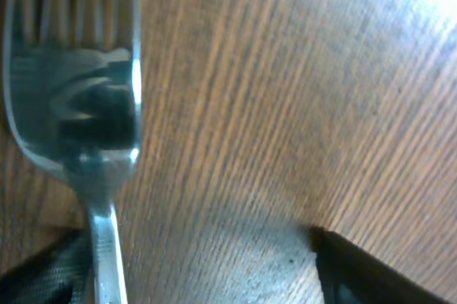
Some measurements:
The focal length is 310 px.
1. Up or down relative to the camera picture to get the arm pointing at the shiny metal utensil near x=72, y=31? Use a full sentence.
In the camera picture, the vertical way to aim at the shiny metal utensil near x=72, y=31 is up.
2. Is the shiny metal utensil near x=72, y=31 left or right of the gripper, and by how much? Use a full sentence.
The lateral shift required before the jaws line up with the shiny metal utensil near x=72, y=31 is 1.1 inches left.
